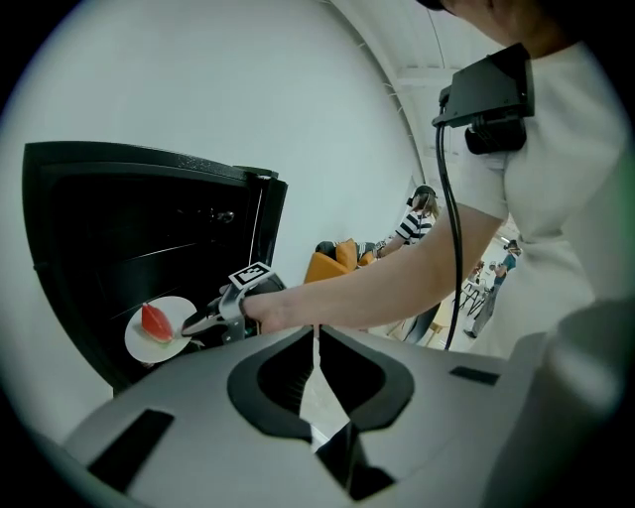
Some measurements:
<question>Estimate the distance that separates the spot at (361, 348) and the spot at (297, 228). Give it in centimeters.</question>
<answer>118.8</answer>
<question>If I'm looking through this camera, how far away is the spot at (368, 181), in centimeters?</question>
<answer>155.9</answer>
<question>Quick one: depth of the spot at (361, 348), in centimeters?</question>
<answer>7.1</answer>
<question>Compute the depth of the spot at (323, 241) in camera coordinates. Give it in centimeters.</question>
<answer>149.0</answer>
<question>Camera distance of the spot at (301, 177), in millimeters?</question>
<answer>1018</answer>
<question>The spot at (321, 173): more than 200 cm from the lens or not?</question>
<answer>No</answer>
